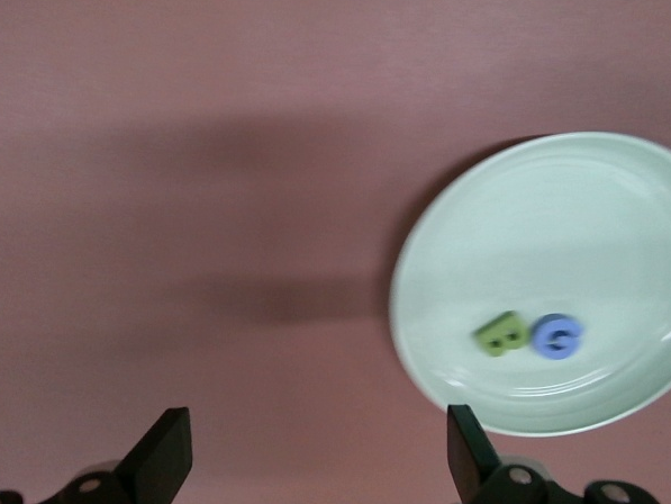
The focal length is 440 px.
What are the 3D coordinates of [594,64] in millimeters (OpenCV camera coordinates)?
(141, -102, 231)

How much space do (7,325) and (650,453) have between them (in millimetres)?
471

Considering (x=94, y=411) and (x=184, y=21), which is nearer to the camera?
(x=184, y=21)

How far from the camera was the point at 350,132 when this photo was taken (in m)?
0.250

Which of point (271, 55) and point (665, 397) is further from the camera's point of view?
point (665, 397)

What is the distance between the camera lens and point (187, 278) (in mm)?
285

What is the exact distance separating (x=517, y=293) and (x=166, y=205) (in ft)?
0.744

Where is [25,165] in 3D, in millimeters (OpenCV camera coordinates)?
(-187, -52, 265)

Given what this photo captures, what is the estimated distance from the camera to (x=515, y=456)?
32.0 centimetres

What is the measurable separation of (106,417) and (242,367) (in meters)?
0.115

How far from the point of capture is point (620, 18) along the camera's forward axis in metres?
0.223

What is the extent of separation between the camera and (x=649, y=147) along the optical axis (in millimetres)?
222

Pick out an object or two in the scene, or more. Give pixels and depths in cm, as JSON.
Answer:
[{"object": "green letter", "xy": [502, 334], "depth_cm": 27.9}]

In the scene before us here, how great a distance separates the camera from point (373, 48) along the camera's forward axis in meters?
0.235

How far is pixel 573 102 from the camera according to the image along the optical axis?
0.238 metres

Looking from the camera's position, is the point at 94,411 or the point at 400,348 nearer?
the point at 400,348

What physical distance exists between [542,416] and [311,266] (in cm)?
18.8

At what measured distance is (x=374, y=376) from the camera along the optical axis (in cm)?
30.4
